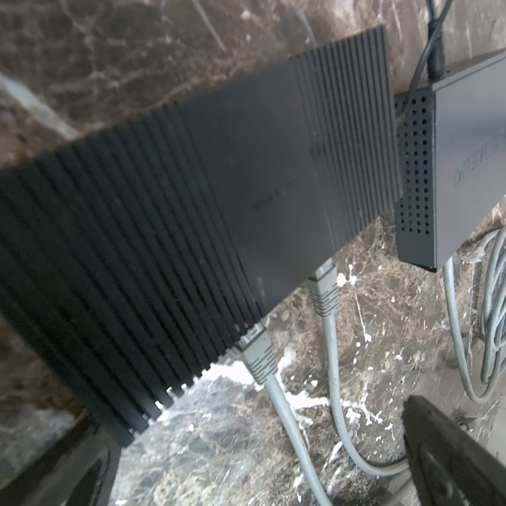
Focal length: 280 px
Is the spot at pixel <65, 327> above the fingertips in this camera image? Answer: Yes
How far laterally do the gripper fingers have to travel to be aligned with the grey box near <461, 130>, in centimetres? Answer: Right: 11.9 centimetres
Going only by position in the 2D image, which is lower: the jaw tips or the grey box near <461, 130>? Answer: The jaw tips
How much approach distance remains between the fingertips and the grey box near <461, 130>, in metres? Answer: 0.115 metres
